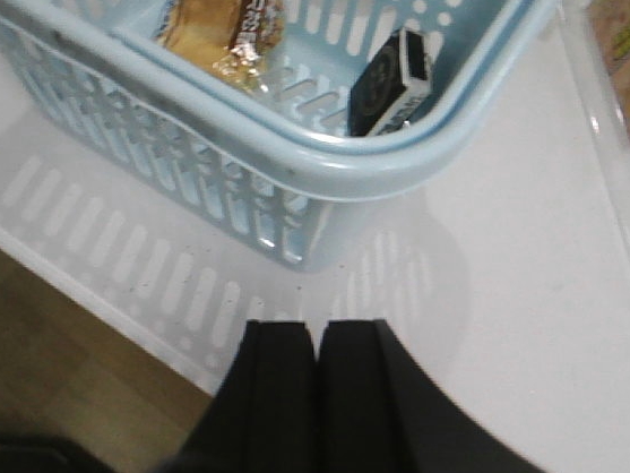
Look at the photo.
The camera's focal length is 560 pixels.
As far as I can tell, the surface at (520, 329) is 37.8 centimetres from the camera.
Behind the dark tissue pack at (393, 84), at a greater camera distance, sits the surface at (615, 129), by 9.9 centimetres.
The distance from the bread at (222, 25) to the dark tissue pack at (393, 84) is 13.0 centimetres.
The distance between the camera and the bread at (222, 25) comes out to 38.9 centimetres.
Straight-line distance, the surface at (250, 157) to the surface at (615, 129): 37.4 centimetres.
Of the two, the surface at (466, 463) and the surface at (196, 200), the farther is the surface at (196, 200).
